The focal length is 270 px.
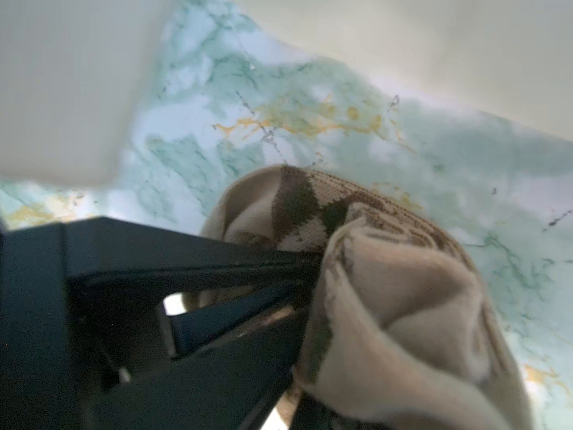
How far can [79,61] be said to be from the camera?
15.2 centimetres

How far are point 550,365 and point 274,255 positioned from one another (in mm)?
119

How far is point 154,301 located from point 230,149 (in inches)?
2.72

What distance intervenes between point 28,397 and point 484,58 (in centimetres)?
14.2

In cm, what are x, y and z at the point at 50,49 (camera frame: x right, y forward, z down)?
(-11.3, 15.7, -7.7)

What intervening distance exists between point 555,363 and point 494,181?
7.5 centimetres

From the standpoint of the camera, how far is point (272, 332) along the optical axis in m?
0.079

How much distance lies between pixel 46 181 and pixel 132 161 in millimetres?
60

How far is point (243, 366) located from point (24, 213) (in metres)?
0.183

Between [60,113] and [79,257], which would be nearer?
[79,257]

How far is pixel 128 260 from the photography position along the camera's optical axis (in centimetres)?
7.5

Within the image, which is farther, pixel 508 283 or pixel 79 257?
pixel 508 283

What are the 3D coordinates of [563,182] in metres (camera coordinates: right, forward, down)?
(0.100, 0.079, -0.011)

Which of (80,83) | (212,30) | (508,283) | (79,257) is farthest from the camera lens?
(80,83)

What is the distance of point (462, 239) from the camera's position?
0.316 feet

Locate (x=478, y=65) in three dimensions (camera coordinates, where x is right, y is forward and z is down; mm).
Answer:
(68, 83, -50)

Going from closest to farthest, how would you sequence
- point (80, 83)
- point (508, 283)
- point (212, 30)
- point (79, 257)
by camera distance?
point (79, 257) → point (508, 283) → point (212, 30) → point (80, 83)

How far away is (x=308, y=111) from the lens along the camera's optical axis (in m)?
0.111

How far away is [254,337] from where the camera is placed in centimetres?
7.7

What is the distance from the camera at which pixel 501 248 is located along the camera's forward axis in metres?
0.091

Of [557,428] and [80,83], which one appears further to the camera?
[80,83]

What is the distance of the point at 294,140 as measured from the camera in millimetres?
116

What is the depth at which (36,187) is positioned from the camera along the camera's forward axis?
0.591ft
